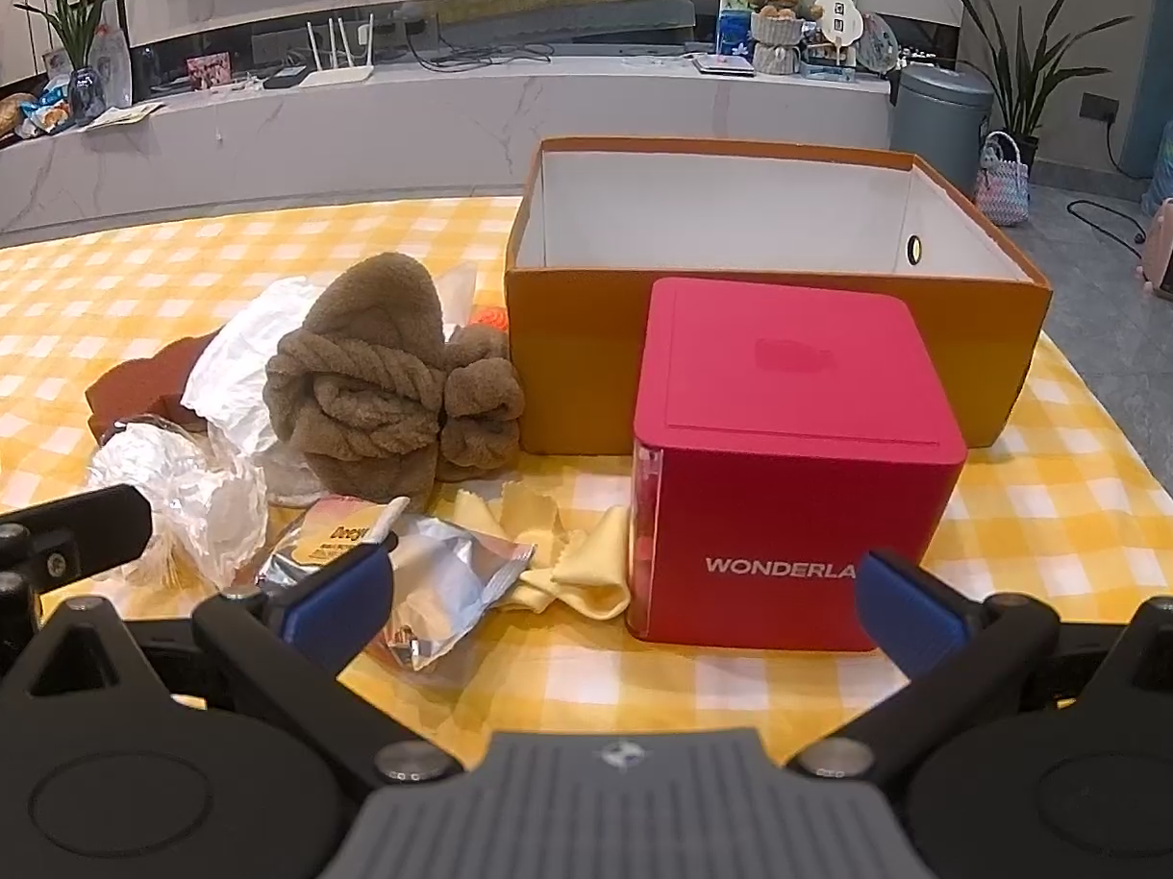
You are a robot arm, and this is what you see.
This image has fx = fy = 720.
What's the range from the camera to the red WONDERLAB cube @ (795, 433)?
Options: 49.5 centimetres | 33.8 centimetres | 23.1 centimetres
23.1 centimetres
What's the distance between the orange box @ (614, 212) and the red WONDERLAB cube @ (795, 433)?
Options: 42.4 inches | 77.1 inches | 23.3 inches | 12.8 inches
12.8 inches
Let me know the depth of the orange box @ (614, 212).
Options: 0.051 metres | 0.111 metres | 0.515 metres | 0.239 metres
0.515 metres
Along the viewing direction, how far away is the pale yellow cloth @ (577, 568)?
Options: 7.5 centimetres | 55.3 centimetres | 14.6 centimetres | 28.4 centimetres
28.4 centimetres
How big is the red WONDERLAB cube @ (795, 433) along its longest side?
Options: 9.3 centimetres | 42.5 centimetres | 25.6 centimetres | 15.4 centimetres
15.4 centimetres
